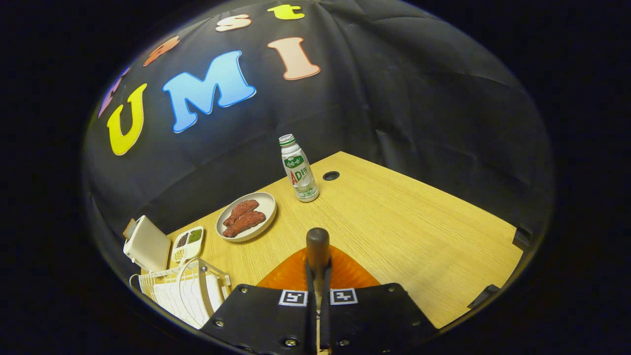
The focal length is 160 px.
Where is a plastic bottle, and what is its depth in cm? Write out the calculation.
Location: (299, 170)
Opposite edges: (286, 172), (309, 164)
Apparent span = sqrt((309 - 286)**2 + (172 - 164)**2) = 24 px
True span ~ 5.6 cm
Depth = focal length * true span / apparent span = 160 * 5.6 / 24 = 37.3 cm
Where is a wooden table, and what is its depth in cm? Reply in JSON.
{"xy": [419, 231], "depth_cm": 22.8}
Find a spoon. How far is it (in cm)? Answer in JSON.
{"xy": [318, 246], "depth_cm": 9.4}
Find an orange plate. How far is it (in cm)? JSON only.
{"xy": [345, 273], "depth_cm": 9.3}
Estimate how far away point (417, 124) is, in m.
0.529
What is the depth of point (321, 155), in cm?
69.7
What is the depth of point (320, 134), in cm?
65.7
